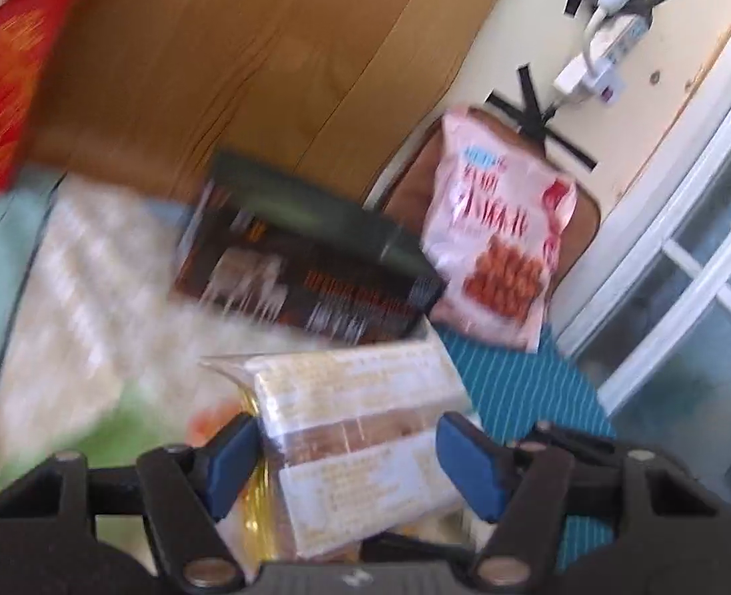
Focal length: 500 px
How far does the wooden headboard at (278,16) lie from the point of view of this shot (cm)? 39.5 centimeters
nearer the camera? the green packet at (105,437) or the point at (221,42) the green packet at (105,437)
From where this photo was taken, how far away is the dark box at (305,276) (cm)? 35.3 centimeters
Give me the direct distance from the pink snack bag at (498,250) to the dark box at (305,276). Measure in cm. 24.9 centimeters
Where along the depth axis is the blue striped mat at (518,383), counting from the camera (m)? 0.511 meters
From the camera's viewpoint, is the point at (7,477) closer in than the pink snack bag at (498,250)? yes
